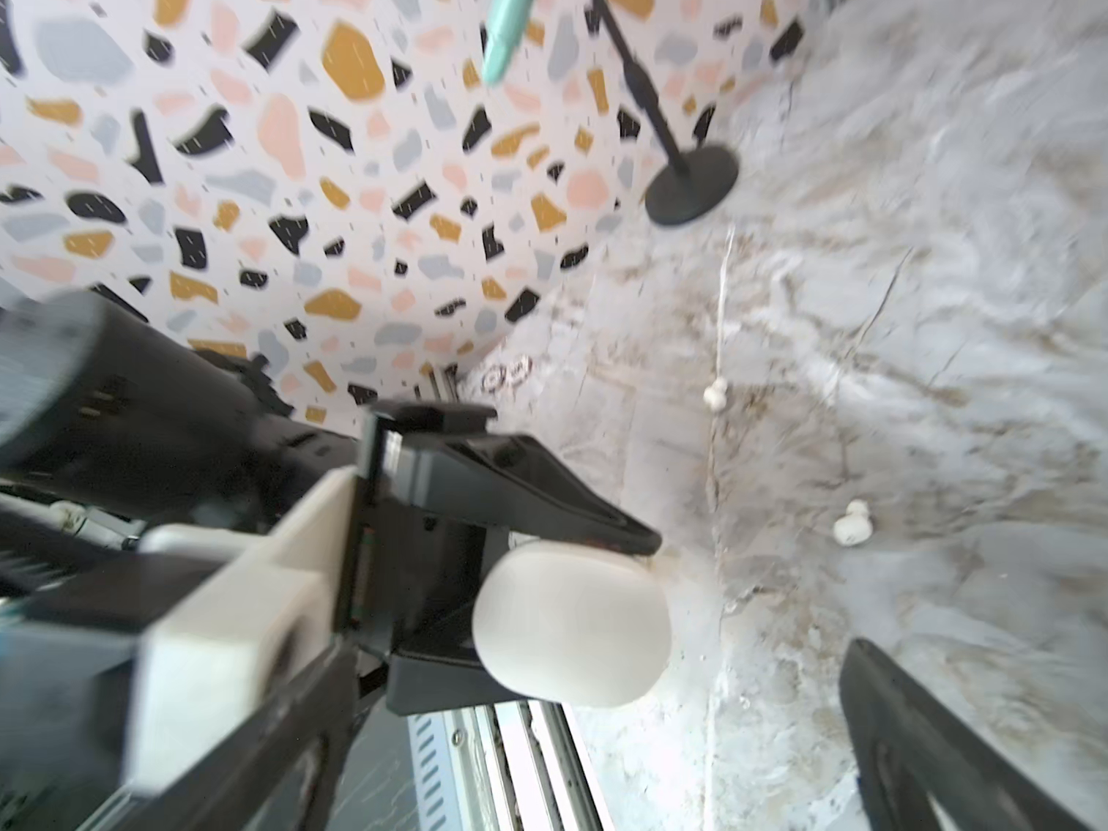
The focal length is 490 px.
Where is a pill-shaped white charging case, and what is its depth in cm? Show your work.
Position in the image: (574, 638)
Opposite edges: (474, 605), (671, 644)
Apparent span = sqrt((671 - 474)^2 + (644 - 605)^2) = 201 px
Physical span: about 5.7 cm
Distance = focal length * physical span / apparent span = 490 * 5.7 / 201 = 13.9 cm
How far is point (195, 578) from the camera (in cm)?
10.3
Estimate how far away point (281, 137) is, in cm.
51.2
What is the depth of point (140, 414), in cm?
15.1
